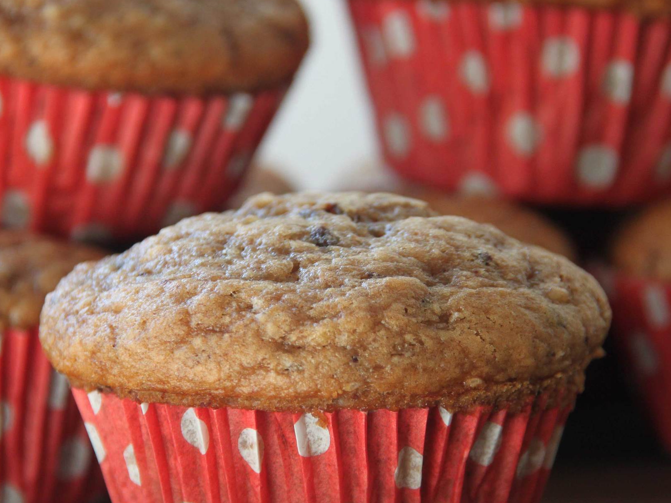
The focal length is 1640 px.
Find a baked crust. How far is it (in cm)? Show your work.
Location: (328, 309)
Endpoints: (44, 309), (607, 313)
Span in pixels = sqrt((607 - 44)**2 + (313 - 309)**2) = 563 px
Real span ~ 7.7 cm
Distance = focal length * real span / span in pixels = 1640 * 7.7 / 563 = 22.4 cm
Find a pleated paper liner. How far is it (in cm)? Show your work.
Location: (320, 502)
Endpoints: (108, 489), (537, 502)
Span in pixels = sqrt((537 - 108)**2 + (502 - 489)**2) = 429 px
Real span ~ 6.0 cm
Distance = focal length * real span / span in pixels = 1640 * 6.0 / 429 = 22.9 cm
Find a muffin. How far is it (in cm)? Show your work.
Location: (325, 397)
Endpoints: (79, 405), (579, 388)
Span in pixels = sqrt((579 - 79)**2 + (405 - 388)**2) = 500 px
Real span ~ 7.0 cm
Distance = focal length * real span / span in pixels = 1640 * 7.0 / 500 = 23.0 cm
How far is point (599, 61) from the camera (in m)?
0.30
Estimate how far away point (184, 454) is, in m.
0.23
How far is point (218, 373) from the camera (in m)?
0.22
